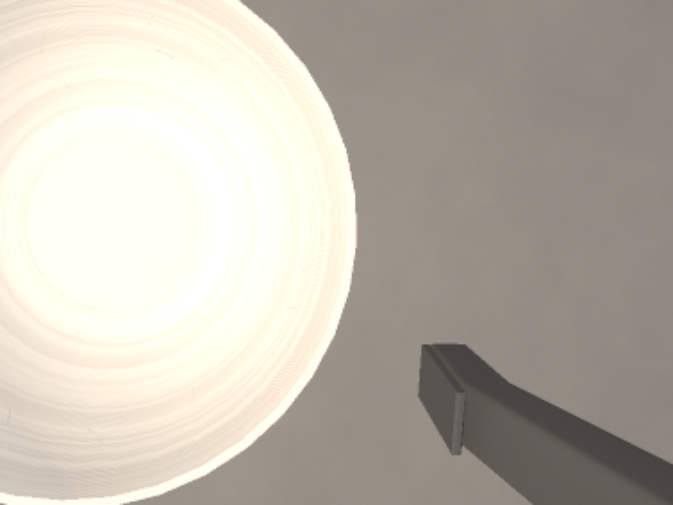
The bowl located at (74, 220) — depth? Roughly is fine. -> 18 cm
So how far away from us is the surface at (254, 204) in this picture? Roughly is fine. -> 19 cm
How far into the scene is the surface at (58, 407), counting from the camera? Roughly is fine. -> 17 cm
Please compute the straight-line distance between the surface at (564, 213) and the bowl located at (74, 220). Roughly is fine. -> 22 cm
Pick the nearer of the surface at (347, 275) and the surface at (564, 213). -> the surface at (347, 275)
